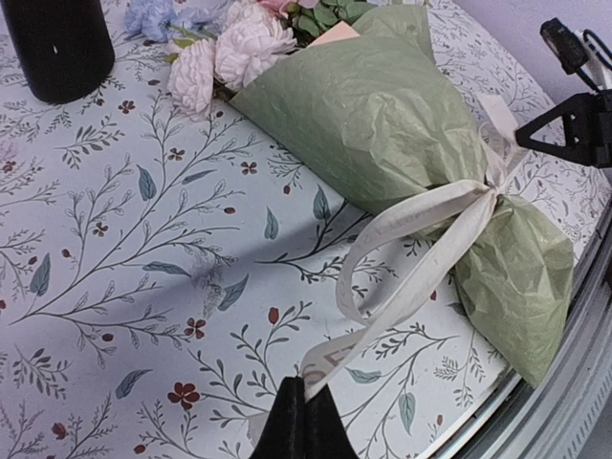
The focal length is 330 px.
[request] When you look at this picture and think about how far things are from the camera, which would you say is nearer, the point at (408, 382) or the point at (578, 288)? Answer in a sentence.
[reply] The point at (408, 382) is nearer.
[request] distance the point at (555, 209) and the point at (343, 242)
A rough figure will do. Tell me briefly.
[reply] Roughly 320 millimetres in a straight line.
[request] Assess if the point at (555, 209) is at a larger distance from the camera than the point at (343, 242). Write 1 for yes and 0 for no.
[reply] 1
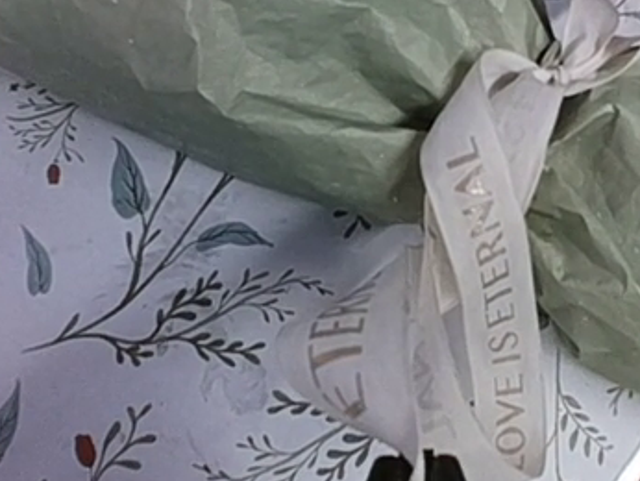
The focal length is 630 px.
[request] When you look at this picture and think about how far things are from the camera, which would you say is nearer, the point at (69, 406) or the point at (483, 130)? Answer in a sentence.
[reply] The point at (483, 130) is nearer.
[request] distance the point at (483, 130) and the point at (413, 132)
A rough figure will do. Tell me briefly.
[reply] Roughly 23 millimetres in a straight line.
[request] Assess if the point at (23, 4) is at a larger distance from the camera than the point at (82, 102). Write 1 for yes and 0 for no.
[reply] 0
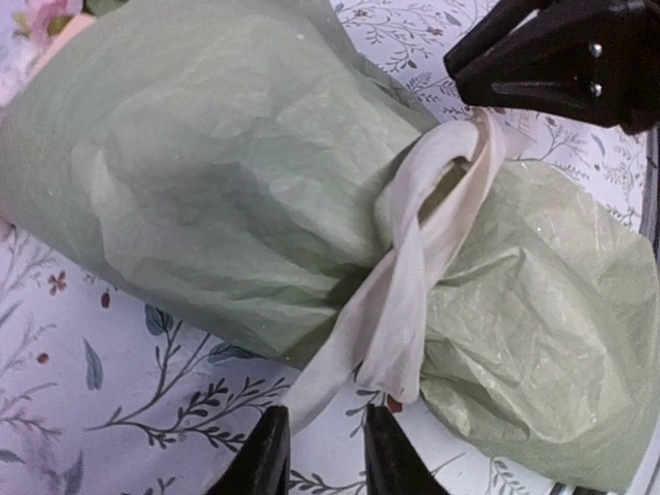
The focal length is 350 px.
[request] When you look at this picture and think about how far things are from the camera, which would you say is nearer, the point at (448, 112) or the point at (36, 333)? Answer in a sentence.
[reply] The point at (36, 333) is nearer.
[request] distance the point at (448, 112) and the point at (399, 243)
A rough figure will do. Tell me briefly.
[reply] Roughly 185 millimetres in a straight line.
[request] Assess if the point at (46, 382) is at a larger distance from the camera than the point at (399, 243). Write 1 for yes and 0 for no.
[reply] 1
